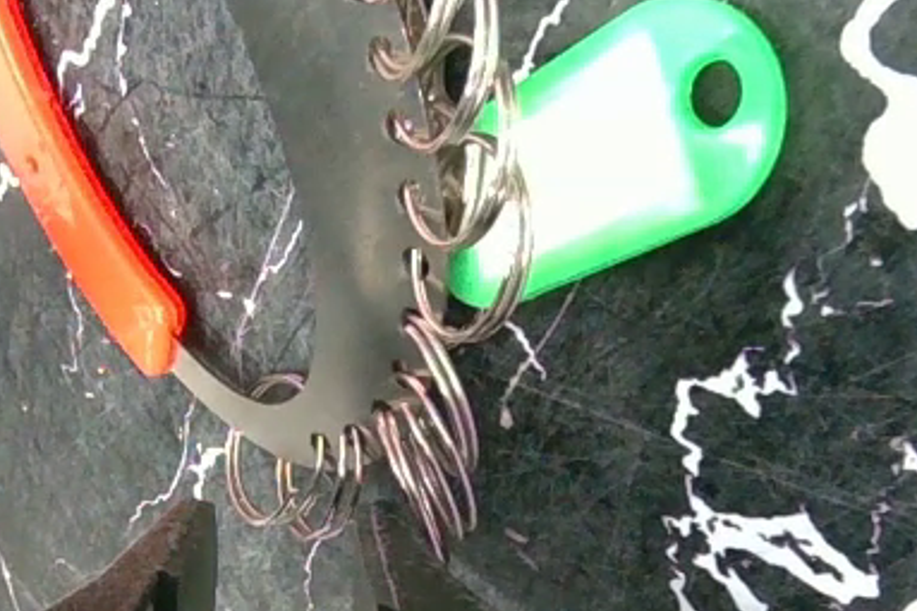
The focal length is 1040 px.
| grip width for the green key tag (millimetres) | 27 |
